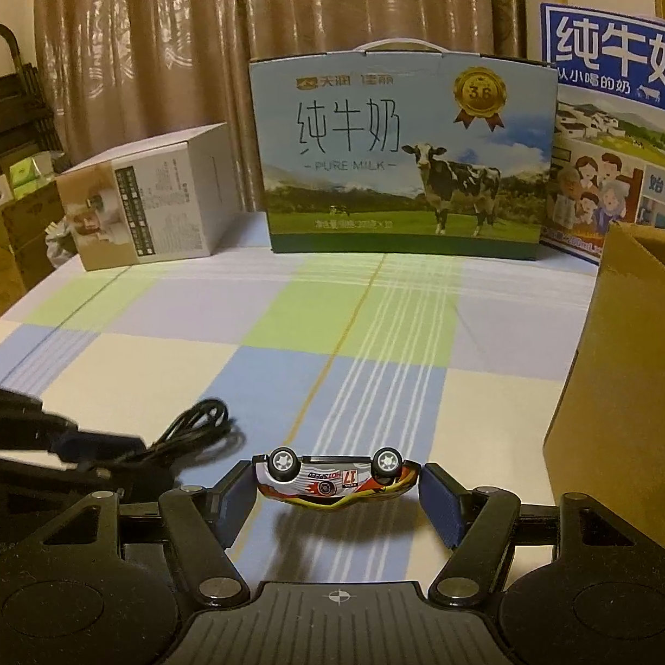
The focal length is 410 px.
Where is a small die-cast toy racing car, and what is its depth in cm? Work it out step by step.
Pixel: (313, 481)
Edges: (336, 455), (336, 508)
Size in the image = 508 - 455 = 53 px
Real size ≈ 1.8 cm
Distance from the camera = focal length × real size / size in the image = 410 × 1.8 / 53 = 13.9 cm
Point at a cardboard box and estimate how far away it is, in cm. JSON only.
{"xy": [163, 197], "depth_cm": 36.2}
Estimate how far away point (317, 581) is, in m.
0.156
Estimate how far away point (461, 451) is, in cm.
20.3
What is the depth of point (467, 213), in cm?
34.1
